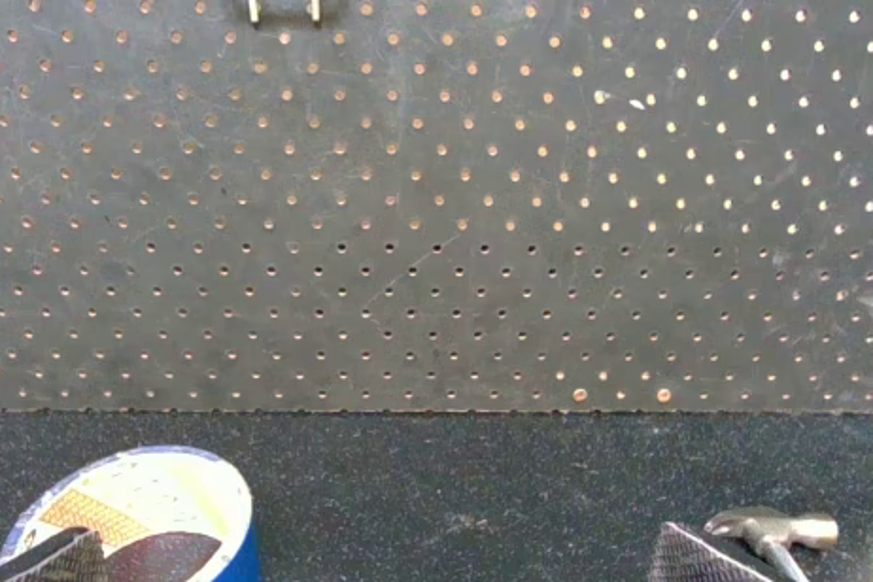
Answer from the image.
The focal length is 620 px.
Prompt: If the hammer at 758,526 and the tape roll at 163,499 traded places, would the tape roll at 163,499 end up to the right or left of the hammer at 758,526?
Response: Right.

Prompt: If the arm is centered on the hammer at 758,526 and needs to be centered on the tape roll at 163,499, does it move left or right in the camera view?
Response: Left.

